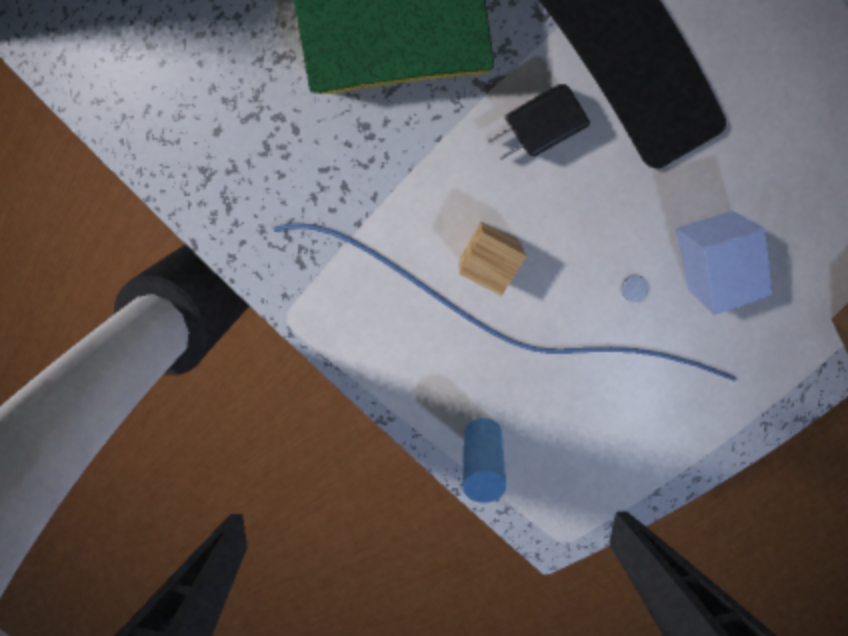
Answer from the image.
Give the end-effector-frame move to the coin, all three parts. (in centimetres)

Right 16.3 cm, up 4.0 cm, forward 23.4 cm

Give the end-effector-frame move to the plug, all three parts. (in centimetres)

Right 8.0 cm, up 14.0 cm, forward 19.2 cm

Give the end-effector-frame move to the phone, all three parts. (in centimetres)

Right 13.8 cm, up 19.3 cm, forward 18.6 cm

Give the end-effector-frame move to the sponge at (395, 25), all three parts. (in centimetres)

Left 0.7 cm, up 18.9 cm, forward 17.4 cm

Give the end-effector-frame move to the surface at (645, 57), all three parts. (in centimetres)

Right 14.6 cm, up 19.1 cm, forward 18.5 cm

